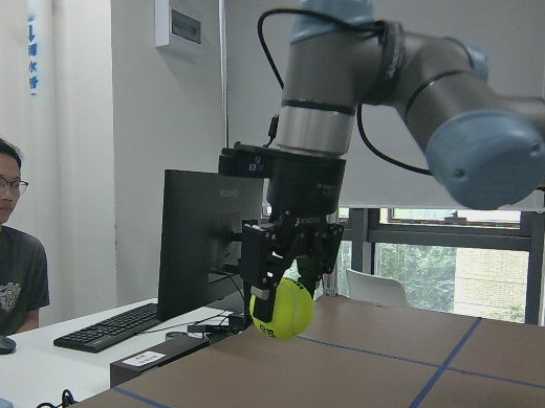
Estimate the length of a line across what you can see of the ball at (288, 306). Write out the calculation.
Actual span ≈ 6.7 cm
Endpoints: (256, 327), (309, 294)
Span in pixels = √((309 − 256)² + (327 − 294)²) = 62 px
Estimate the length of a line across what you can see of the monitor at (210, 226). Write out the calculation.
Actual span ≈ 31.9 cm
Endpoints: (206, 305), (214, 172)
Span in pixels = √((214 − 206)² + (305 − 172)²) = 133 px
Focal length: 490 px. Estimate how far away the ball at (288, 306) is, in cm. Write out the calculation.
Depth = focal length × actual span / span in pixels = 490 × 6.7 / 62 = 53.0 cm
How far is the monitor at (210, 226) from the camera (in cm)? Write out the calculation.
Depth = focal length × actual span / span in pixels = 490 × 31.9 / 133 = 117.5 cm
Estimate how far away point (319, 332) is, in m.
1.037
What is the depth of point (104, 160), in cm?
223.7
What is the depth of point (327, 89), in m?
0.461
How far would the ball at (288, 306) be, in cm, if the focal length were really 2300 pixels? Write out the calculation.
Depth = focal length × actual span / span in pixels = 2300 × 6.7 / 62 = 248.5 cm
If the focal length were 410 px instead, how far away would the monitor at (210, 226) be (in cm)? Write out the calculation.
Depth = focal length × actual span / span in pixels = 410 × 31.9 / 133 = 98.3 cm
